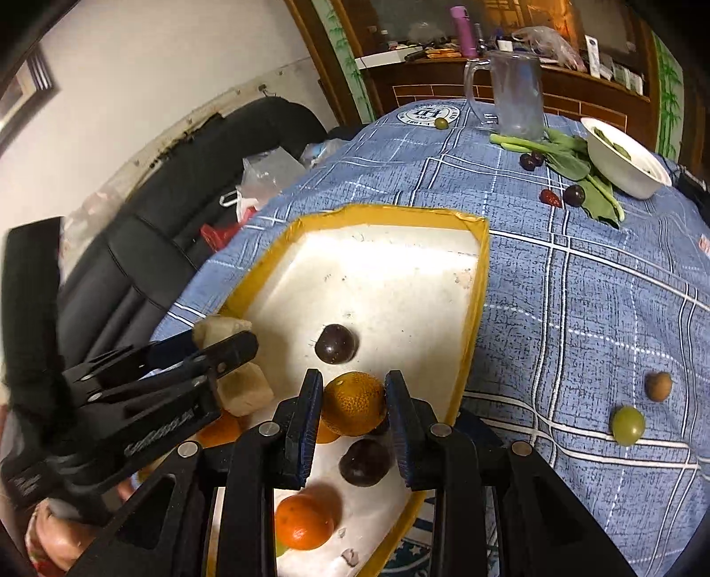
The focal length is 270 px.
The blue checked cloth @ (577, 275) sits 16.2 centimetres from the camera.
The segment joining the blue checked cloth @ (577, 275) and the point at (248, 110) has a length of 124.9 centimetres.
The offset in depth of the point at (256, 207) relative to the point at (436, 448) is 61.1 centimetres.
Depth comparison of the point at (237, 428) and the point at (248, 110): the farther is the point at (248, 110).
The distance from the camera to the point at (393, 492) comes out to 12.8 centimetres.
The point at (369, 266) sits 23.7 centimetres from the camera.
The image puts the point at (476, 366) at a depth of 15.7 centimetres.
